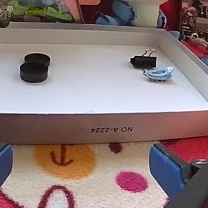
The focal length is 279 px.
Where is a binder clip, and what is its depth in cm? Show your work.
Pixel: (143, 60)
Endpoints: (131, 65), (156, 57)
Apparent span = sqrt((156 - 131)**2 + (65 - 57)**2) = 26 px
True span ~ 3.8 cm
Distance = focal length * true span / apparent span = 279 * 3.8 / 26 = 40.8 cm
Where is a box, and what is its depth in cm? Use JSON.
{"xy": [90, 131], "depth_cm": 23.5}
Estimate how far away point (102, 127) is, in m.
0.23
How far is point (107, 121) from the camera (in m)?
0.23
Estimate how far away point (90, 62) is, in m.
0.38
